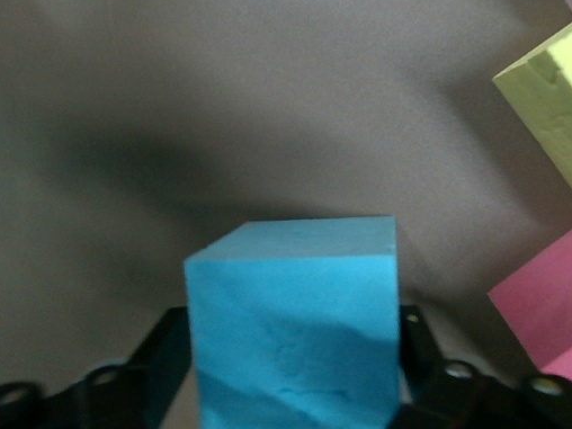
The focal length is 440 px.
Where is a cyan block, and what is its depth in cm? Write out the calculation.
Pixel: (294, 298)
Edge pixels: (191, 330), (397, 322)
Span in the image = sqrt((397 - 191)**2 + (330 - 322)**2) = 206 px
Real span ~ 5.9 cm
Distance from the camera = focal length * real span / span in the image = 440 * 5.9 / 206 = 12.6 cm
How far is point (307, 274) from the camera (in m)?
0.12
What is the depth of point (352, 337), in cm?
12.0
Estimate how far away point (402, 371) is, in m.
0.14
